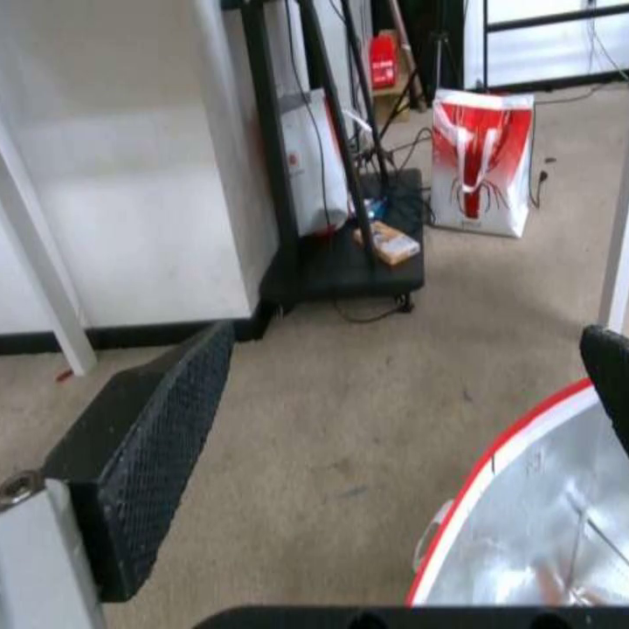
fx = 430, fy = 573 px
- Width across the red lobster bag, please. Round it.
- In reality, the red lobster bag is 27 cm wide.
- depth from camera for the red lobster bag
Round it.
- Along the camera's viewing axis, the red lobster bag is 117 cm out.
